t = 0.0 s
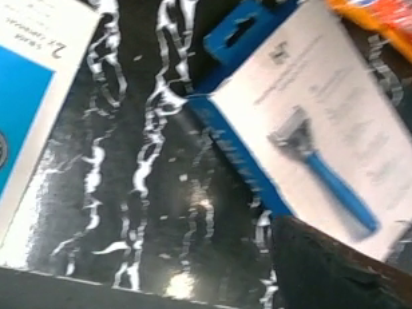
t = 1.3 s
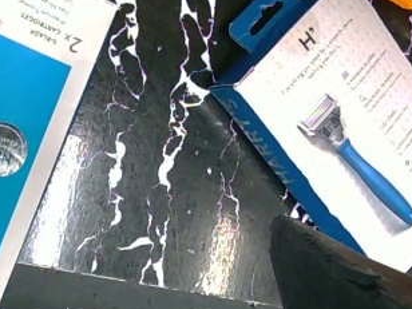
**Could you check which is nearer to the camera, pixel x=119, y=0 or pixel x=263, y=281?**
pixel x=119, y=0

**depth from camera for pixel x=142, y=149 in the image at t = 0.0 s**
34.0 centimetres

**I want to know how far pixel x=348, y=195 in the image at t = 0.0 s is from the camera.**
38.2 centimetres

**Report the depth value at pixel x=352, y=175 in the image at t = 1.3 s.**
35.7 centimetres

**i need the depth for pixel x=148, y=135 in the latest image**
32.8 centimetres

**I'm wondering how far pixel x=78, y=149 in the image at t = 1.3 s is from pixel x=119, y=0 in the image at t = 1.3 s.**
9.4 centimetres

